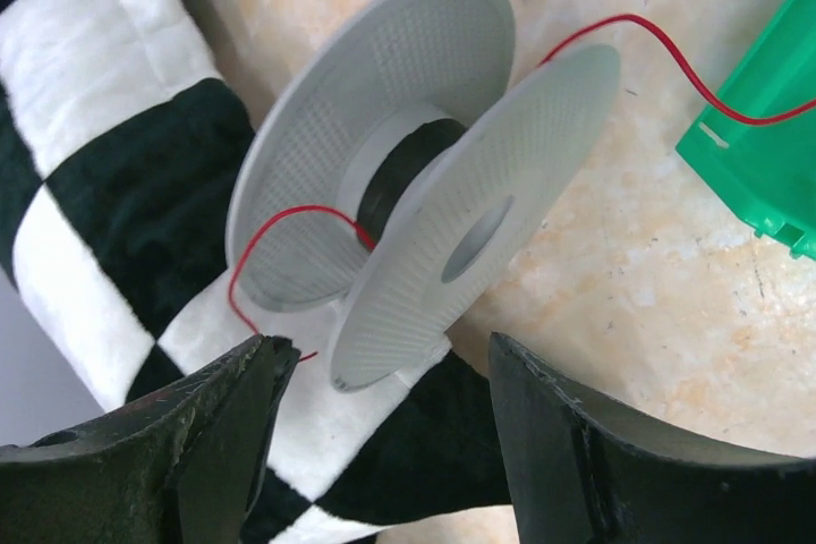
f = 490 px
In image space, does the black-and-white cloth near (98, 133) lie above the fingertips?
Yes.
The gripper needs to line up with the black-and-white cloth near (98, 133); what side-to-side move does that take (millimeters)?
210mm to the left.
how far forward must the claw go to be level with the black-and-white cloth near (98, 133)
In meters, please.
Roughly 0.226m.
